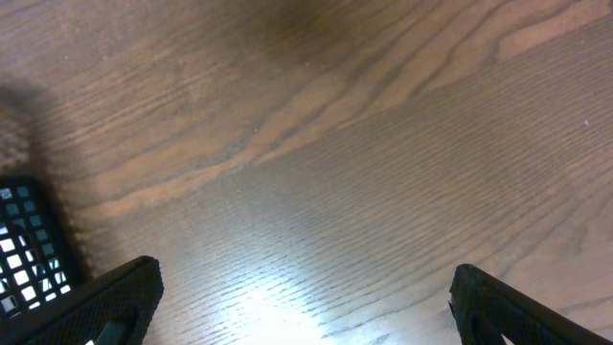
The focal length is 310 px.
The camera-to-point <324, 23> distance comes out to 25.9 centimetres.
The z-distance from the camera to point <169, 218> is 26.7 centimetres.
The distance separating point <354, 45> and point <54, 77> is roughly 25.7 centimetres.
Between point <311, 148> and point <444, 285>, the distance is 16.5 centimetres.
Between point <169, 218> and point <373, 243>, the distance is 17.7 centimetres.
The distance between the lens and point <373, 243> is 26.6 centimetres.
